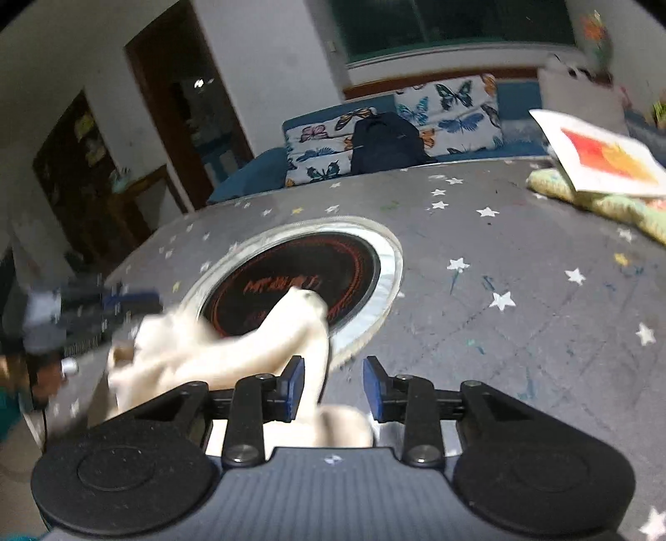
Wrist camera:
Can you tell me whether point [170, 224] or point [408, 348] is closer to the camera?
In this photo, of point [170, 224] and point [408, 348], the one closer to the camera is point [408, 348].
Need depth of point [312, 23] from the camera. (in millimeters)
From where the picture was taken, point [312, 23] is about 1477 mm away.
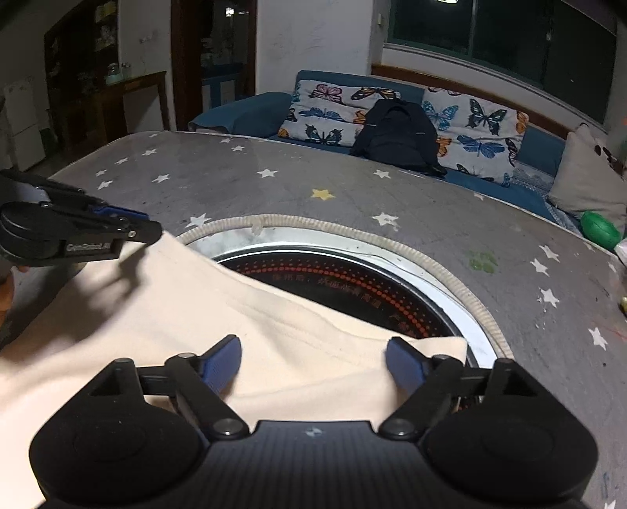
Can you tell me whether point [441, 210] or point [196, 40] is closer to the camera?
In this photo, of point [441, 210] and point [196, 40], the one closer to the camera is point [441, 210].
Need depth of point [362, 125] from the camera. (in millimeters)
From where the picture was taken, point [362, 125] is about 1384 mm away.
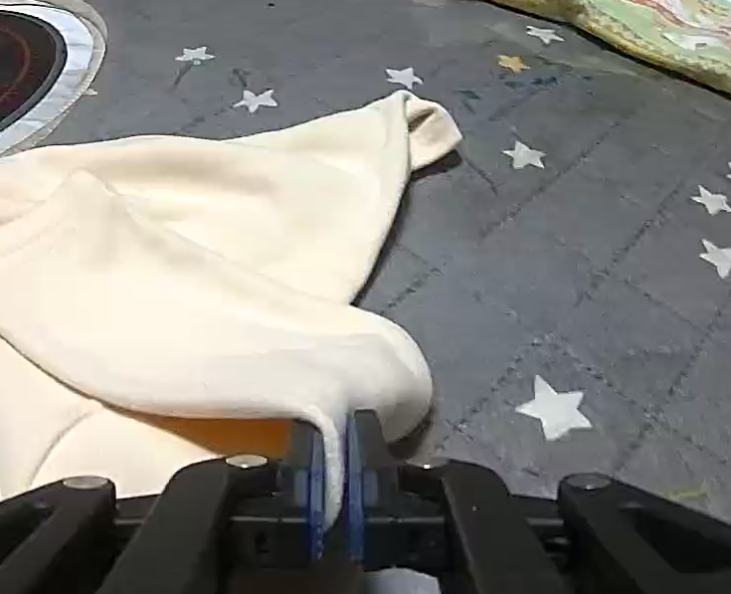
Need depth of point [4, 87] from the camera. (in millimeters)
From where the picture was taken, point [4, 87] is about 403 mm away.
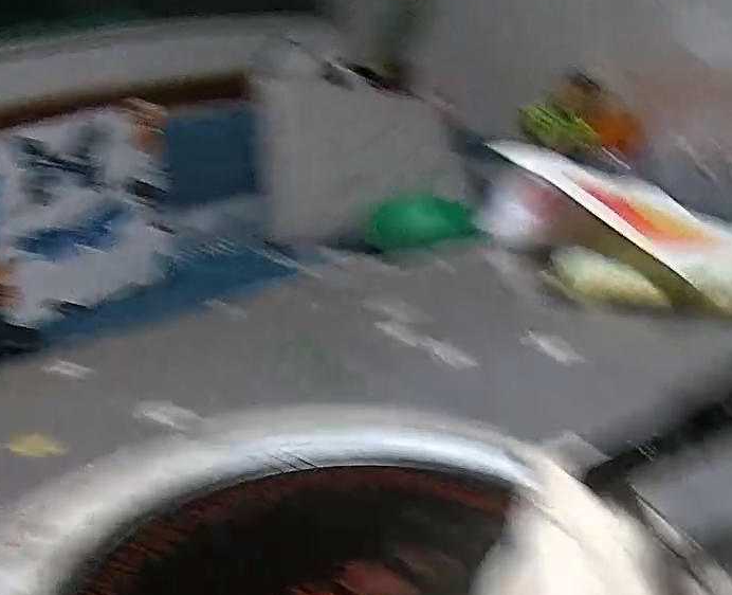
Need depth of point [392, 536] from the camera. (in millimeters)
From where the picture was taken, point [392, 536] is about 323 mm away.
